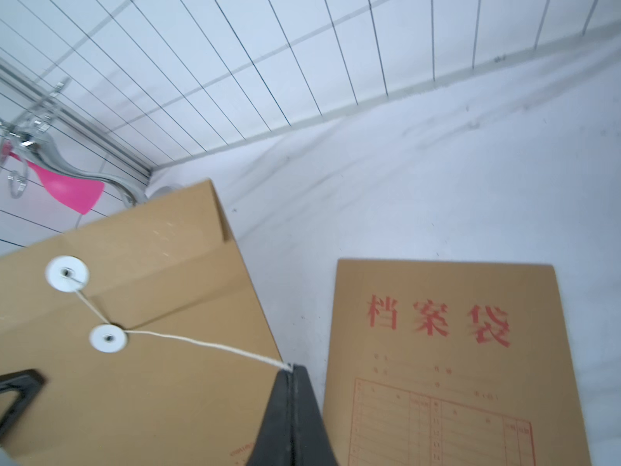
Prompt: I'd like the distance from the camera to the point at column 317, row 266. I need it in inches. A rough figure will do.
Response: 16 in

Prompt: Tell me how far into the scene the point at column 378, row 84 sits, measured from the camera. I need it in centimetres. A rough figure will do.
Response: 48 cm

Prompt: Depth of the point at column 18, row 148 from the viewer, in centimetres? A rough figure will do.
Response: 42 cm

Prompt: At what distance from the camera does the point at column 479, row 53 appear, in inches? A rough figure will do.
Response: 16 in

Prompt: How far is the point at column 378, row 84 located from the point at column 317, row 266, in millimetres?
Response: 323 mm

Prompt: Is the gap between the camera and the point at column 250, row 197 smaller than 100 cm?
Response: yes

